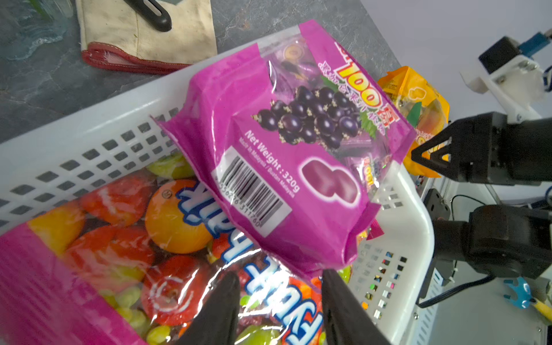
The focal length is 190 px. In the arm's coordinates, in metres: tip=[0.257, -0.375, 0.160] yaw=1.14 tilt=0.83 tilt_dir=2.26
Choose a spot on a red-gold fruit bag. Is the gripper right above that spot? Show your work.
Red-gold fruit bag: pixel (134, 239)
Spot straight below the gripper: (245, 260)
Error right in the picture ≈ -0.072 m
Error up in the picture ≈ 0.018 m
Picture right, in the arm's axes = (cos(yaw), sin(yaw)) = (cos(1.14), sin(1.14)) = (0.418, 0.909)
Picture up, in the arm's axes = (-sin(yaw), cos(yaw)) = (-0.909, 0.418)
Move = error right * picture right + error up * picture up = -0.072 * (0.418, 0.909) + 0.018 * (-0.909, 0.418) = (-0.046, -0.058) m
Target = tip + move = (0.257, -0.375) + (-0.046, -0.058) = (0.211, -0.433) m
Distance to move = sqrt((-0.046)^2 + (-0.058)^2) = 0.074 m
Lined up (within 0.02 m)? 0.074 >= 0.02, so no
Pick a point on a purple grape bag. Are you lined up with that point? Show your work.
Purple grape bag: pixel (292, 149)
Spot straight below the gripper: (245, 260)
Error right in the picture ≈ 0.008 m
Error up in the picture ≈ 0.064 m
Picture right, in the arm's axes = (cos(yaw), sin(yaw)) = (cos(1.14), sin(1.14)) = (0.418, 0.909)
Picture up, in the arm's axes = (-sin(yaw), cos(yaw)) = (-0.909, 0.418)
Move = error right * picture right + error up * picture up = 0.008 * (0.418, 0.909) + 0.064 * (-0.909, 0.418) = (-0.055, 0.034) m
Target = tip + move = (0.257, -0.375) + (-0.055, 0.034) = (0.202, -0.341) m
Distance to move = sqrt((-0.055)^2 + 0.034^2) = 0.065 m
Lined up (within 0.02 m)? 0.065 >= 0.02, so no
